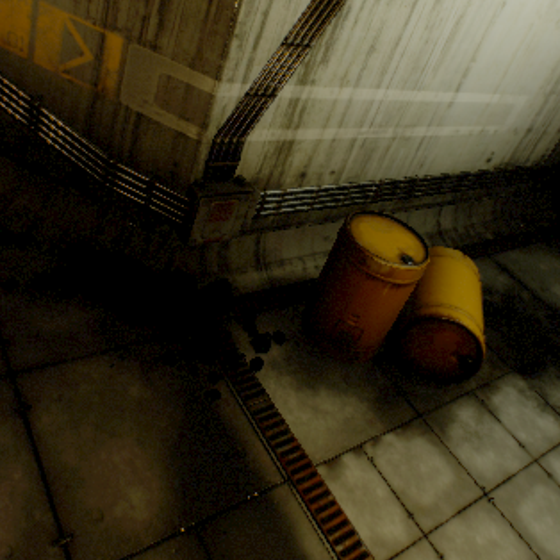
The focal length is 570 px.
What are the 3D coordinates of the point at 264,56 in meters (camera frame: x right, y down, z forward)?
(-0.12, -1.77, 4.26)

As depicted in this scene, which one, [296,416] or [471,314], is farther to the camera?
[471,314]

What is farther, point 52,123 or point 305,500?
point 52,123

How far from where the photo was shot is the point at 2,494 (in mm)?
3668

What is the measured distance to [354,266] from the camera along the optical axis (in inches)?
190

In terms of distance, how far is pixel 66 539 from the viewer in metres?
3.64

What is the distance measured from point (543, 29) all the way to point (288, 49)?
3493mm

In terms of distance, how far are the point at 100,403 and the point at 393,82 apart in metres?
3.81

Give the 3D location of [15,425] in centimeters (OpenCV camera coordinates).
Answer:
(-178, 94, 399)

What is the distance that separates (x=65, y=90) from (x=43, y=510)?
323 cm

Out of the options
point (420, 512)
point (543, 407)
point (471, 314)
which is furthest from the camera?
point (543, 407)

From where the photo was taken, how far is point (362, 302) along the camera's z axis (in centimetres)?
494

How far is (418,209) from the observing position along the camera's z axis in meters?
7.27

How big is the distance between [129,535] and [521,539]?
9.54 ft

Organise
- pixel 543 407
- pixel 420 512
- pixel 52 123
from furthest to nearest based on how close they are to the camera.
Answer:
1. pixel 543 407
2. pixel 52 123
3. pixel 420 512

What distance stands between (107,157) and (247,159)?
122 centimetres

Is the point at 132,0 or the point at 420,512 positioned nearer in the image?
the point at 132,0

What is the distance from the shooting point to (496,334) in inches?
256

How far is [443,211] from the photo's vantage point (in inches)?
301

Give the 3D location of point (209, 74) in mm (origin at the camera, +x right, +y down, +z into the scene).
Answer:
(-544, -1599, 4191)

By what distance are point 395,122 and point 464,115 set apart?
1142 mm

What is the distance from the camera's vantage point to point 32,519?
3.63m

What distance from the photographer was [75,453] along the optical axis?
4.00 metres
